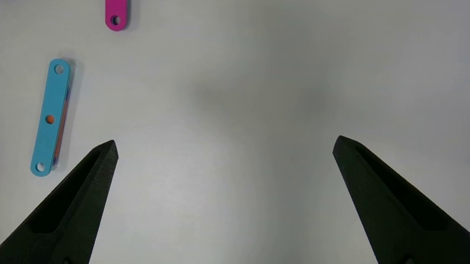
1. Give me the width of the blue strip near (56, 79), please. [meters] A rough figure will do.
Maybe 0.02 meters.
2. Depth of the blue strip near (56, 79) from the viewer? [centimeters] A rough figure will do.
Roughly 27 centimeters from the viewpoint.
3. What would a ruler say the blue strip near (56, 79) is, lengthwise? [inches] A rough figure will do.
It measures roughly 5 inches.
